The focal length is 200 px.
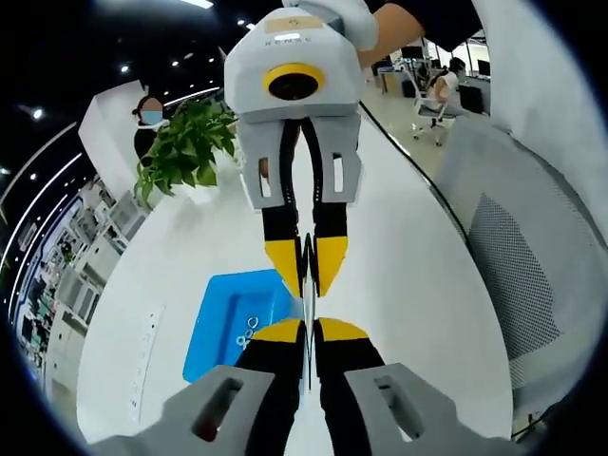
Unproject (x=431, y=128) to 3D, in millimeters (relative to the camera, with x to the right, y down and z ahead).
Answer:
(1831, -1477, 2289)

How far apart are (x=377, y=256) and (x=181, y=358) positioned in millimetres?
359

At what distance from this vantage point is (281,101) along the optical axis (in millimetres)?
90

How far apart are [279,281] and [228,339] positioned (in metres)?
0.123

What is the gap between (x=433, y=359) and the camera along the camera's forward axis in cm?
15.1

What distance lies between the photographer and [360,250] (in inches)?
11.61

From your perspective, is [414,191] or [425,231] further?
[414,191]

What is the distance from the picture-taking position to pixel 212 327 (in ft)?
0.791

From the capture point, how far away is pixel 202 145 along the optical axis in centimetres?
47.3

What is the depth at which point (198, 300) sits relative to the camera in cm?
31.8

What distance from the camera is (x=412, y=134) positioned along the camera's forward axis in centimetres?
233.6

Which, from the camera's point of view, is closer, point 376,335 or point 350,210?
point 376,335

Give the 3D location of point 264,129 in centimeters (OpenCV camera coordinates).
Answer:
(-2.9, -6.5, 11.8)

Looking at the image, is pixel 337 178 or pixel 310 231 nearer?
pixel 337 178

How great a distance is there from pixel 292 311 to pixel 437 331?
0.623ft

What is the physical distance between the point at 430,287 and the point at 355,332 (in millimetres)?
188

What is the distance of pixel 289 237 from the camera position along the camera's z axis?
128 millimetres
